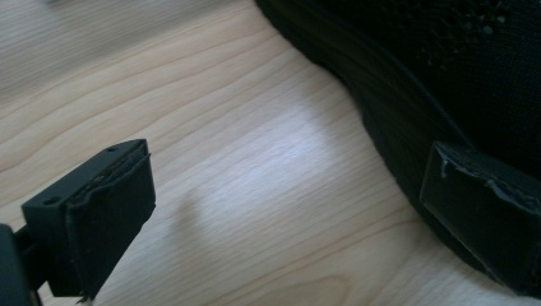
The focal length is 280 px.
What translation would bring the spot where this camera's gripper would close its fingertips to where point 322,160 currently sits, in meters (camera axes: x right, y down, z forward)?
(0.013, 0.001, 0.012)

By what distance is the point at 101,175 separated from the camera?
0.222 ft

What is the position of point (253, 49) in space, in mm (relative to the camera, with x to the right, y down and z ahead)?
(-9, -55, 146)

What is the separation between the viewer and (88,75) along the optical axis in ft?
0.454

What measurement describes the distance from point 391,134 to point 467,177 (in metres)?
0.040

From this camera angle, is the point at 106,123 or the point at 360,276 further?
the point at 106,123

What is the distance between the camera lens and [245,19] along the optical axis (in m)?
0.154

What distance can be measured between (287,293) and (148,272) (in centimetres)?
5.3

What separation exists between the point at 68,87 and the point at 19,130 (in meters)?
0.029

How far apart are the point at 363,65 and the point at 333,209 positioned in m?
0.059

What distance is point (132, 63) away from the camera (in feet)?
0.465

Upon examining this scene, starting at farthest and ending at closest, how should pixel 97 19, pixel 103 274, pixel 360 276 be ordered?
pixel 97 19, pixel 360 276, pixel 103 274

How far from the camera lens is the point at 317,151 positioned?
0.410 ft

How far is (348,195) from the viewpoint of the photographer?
0.117 meters

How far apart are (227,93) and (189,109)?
0.020 meters

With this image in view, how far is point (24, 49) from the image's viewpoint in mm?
144

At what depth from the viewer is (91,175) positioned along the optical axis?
66 mm

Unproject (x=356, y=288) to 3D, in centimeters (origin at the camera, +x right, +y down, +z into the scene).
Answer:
(3.2, 5.1, 10.4)

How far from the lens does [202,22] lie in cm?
15.3

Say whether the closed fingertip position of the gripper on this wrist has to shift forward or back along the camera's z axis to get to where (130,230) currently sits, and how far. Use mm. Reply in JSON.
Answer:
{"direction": "back", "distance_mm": 35}

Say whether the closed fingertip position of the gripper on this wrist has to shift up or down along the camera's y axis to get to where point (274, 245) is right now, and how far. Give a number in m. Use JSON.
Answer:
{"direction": "down", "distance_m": 0.034}

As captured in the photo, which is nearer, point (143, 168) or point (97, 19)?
point (143, 168)

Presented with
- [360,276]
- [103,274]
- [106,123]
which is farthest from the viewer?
[106,123]

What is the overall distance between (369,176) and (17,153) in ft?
0.512

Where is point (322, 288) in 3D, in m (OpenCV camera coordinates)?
(0.019, 0.051, 0.104)

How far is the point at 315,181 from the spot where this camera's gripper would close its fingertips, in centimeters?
1.6

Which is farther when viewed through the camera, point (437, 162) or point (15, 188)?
point (15, 188)
